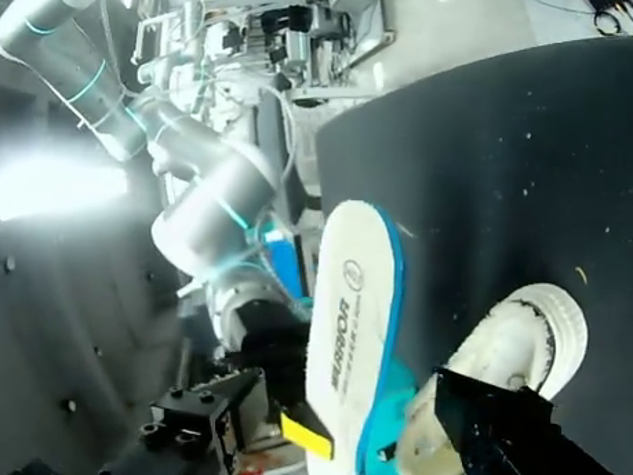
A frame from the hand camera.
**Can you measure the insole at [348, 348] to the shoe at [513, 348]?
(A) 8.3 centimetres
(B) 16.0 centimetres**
(B) 16.0 centimetres

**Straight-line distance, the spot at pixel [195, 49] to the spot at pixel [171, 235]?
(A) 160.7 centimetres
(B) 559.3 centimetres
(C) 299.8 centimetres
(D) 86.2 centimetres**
(A) 160.7 centimetres

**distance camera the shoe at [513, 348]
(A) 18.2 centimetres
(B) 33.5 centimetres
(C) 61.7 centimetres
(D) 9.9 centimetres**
(A) 18.2 centimetres

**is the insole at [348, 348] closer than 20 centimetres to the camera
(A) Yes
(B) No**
(A) Yes

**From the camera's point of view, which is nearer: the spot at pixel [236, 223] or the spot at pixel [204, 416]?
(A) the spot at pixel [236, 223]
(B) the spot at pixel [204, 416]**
(B) the spot at pixel [204, 416]

